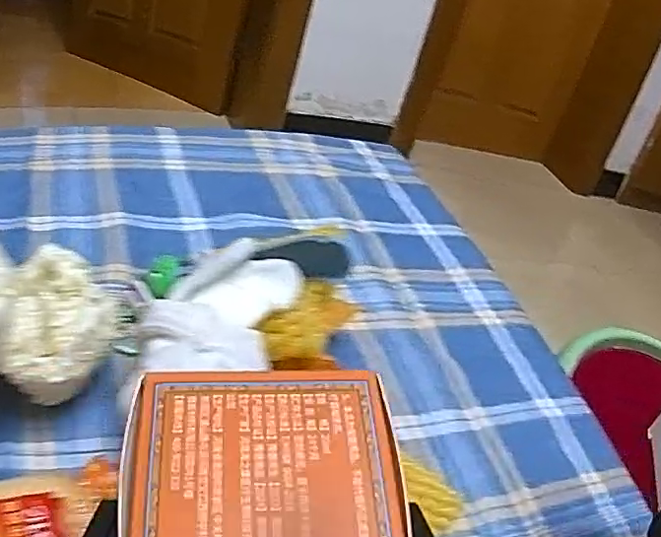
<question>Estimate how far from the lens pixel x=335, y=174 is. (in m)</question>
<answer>0.43</answer>
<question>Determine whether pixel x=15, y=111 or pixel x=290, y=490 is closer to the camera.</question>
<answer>pixel x=290, y=490</answer>
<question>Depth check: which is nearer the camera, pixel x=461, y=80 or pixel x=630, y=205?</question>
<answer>pixel x=461, y=80</answer>
